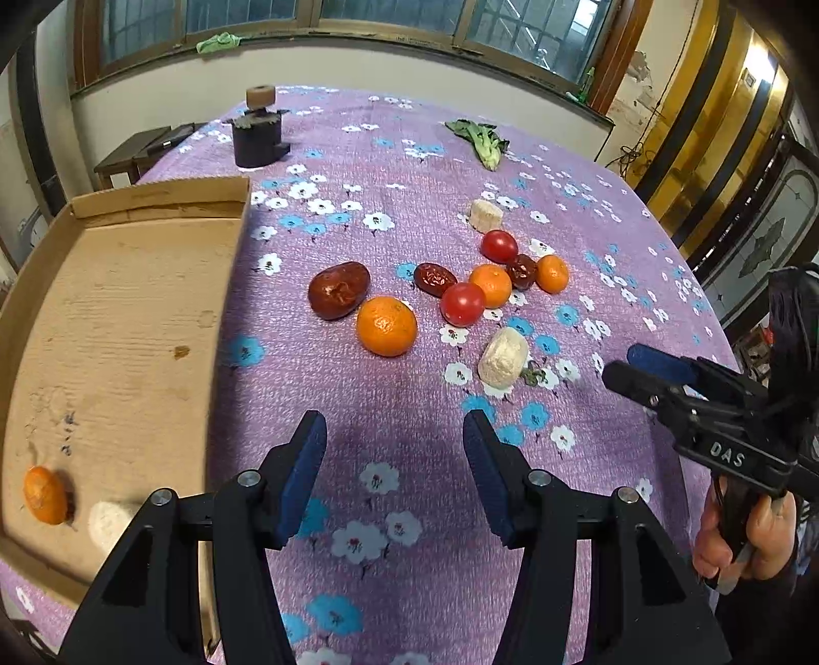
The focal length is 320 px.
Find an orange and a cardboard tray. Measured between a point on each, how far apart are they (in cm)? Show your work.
Orange: at (385, 324), depth ≈ 17.3 cm
Cardboard tray: at (141, 423), depth ≈ 12.9 cm
Offset across the image ≈ 14.7 cm
Depth offset = 17.3 - 12.9 = 4.4 cm
Total distance = √(offset across the image² + depth offset²) = √(14.7² + 4.4²) = 15.3 cm
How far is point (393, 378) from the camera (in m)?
0.183
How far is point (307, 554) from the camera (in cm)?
12.1
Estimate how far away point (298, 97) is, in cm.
45.3
